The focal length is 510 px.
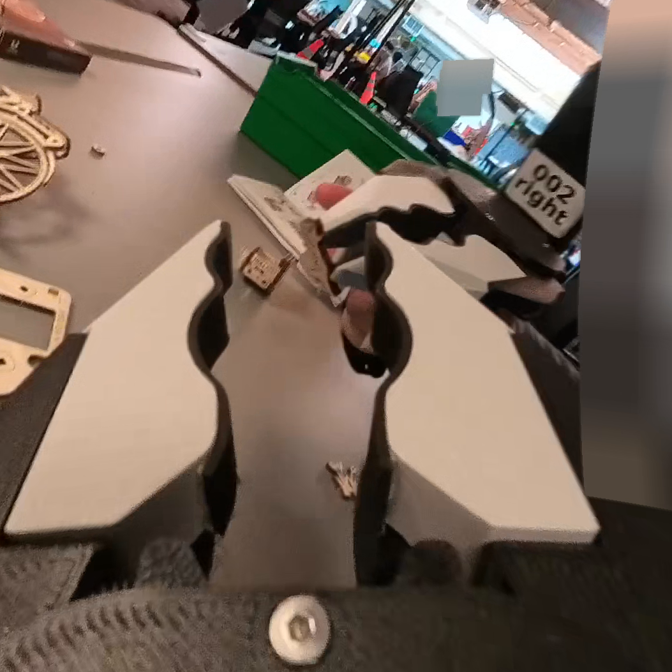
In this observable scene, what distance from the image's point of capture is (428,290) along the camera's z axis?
0.11 metres

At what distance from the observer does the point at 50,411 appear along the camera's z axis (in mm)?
77

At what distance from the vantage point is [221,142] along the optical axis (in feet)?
1.75

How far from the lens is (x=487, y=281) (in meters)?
0.19

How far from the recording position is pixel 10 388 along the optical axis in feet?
0.59

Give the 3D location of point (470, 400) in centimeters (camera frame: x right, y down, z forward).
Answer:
(2.1, 0.9, 8.4)

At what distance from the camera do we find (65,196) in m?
0.28

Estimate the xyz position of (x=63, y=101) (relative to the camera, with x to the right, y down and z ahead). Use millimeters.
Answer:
(-210, -183, 366)

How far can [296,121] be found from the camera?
1.928 ft

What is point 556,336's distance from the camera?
112.3 cm

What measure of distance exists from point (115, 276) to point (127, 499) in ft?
0.73

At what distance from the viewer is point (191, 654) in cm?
5.1

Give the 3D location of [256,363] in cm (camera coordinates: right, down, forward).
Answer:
(-4.5, 1.3, 29.2)
